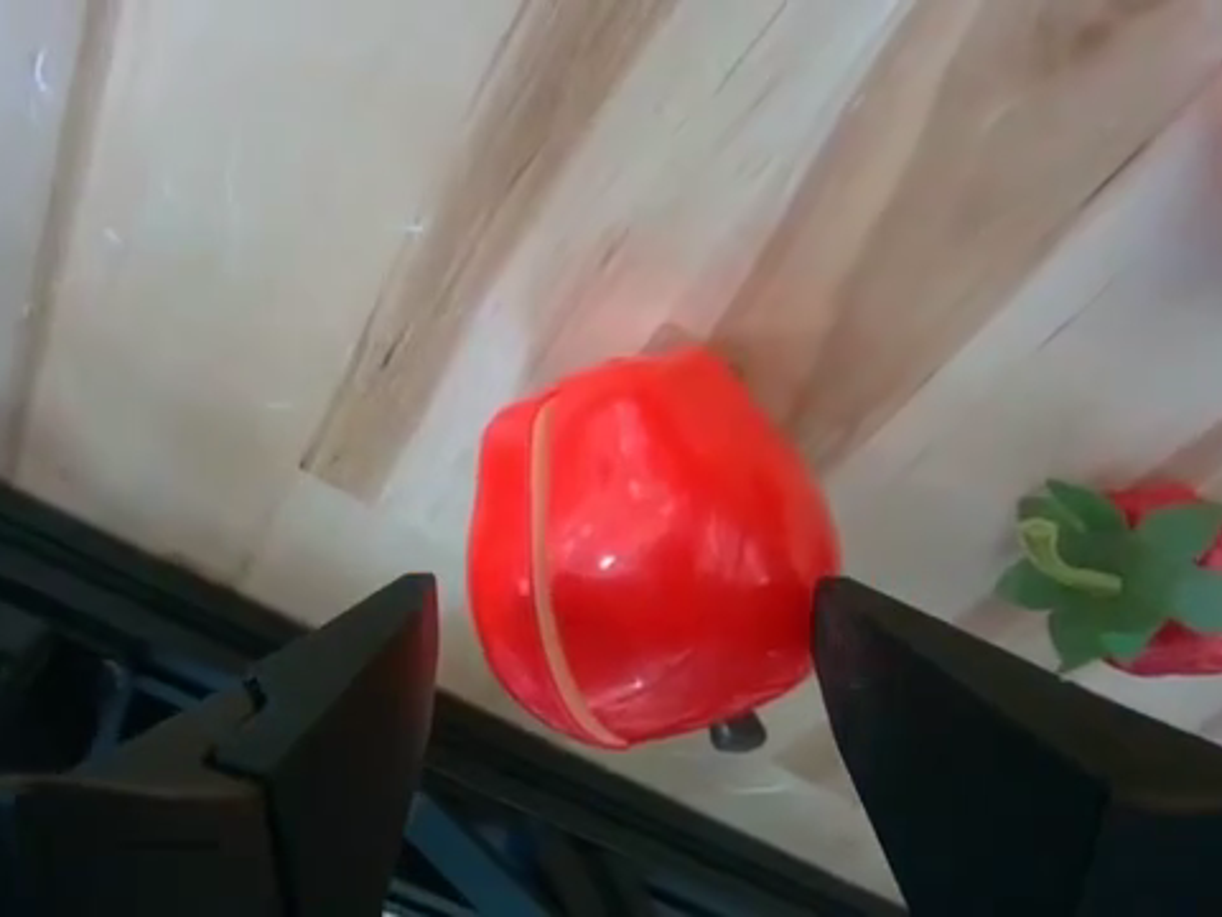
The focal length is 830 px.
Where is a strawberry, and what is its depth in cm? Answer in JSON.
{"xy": [1151, 574], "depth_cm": 13.3}
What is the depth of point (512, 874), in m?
0.208
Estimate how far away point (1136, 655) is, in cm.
13.7
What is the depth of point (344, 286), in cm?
14.8
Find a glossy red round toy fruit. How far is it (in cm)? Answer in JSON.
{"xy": [655, 546], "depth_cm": 11.5}
